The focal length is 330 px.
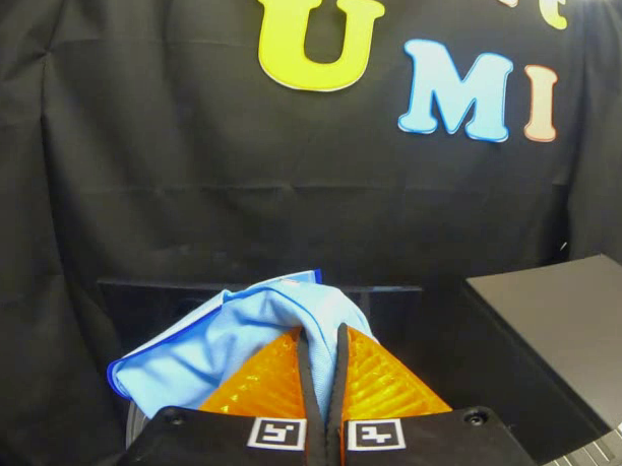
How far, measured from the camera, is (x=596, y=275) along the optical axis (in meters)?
0.37

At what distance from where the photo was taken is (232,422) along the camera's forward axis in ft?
0.23

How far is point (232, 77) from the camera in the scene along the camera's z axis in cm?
64.5

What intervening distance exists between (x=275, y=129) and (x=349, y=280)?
1.653 ft

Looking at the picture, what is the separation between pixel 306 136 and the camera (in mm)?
743

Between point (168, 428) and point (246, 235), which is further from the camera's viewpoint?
point (246, 235)

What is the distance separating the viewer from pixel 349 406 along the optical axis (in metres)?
0.09

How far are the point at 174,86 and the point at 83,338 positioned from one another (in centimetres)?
73.1

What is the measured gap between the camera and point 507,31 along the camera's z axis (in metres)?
0.71

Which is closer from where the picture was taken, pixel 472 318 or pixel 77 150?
pixel 472 318

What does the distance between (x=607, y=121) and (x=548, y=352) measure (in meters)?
1.17

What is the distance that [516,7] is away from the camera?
67.3 centimetres

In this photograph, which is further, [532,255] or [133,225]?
[532,255]

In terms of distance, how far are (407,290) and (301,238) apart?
0.50 m

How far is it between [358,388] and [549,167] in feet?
3.93

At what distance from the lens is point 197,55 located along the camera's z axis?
59.4 cm

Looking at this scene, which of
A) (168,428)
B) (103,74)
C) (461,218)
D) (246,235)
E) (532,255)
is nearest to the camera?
(168,428)

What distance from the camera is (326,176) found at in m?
0.79

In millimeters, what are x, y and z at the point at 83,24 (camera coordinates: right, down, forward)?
(-497, -477, 436)

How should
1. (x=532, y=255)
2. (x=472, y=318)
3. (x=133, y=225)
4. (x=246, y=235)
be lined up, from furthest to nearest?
1. (x=532, y=255)
2. (x=246, y=235)
3. (x=133, y=225)
4. (x=472, y=318)

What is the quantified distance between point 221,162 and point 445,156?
586mm

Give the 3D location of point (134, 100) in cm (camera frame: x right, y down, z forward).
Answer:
(-37.9, -30.8, 57.9)

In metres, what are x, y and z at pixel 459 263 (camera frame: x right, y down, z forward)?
(0.473, 0.121, 0.990)
